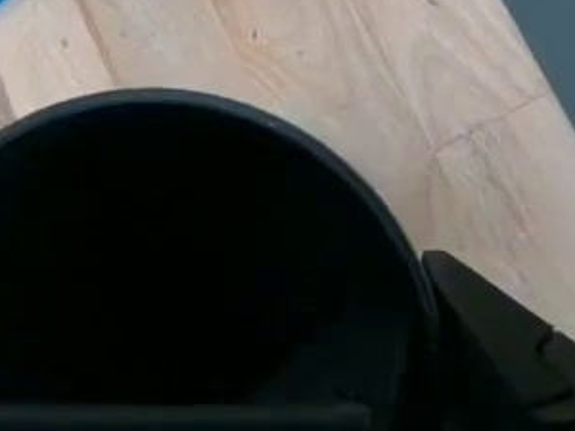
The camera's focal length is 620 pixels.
In camera coordinates, the spot at pixel <485, 136> has a depth of 19.5cm.
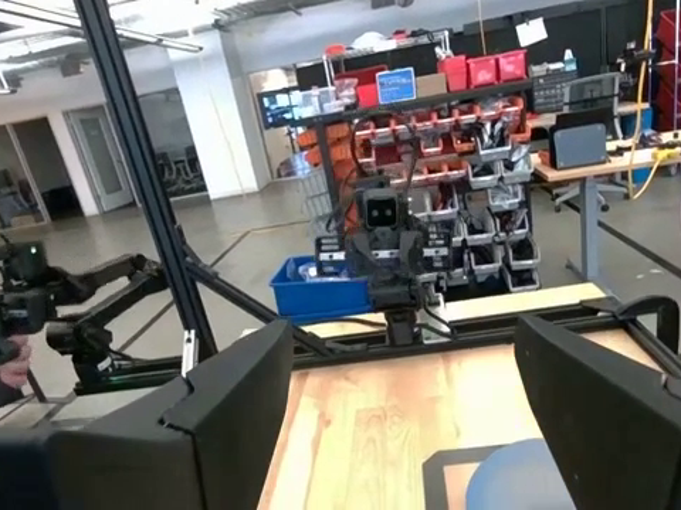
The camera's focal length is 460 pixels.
In camera coordinates, the spot at pixel <519, 177> has a depth of 222.8cm.
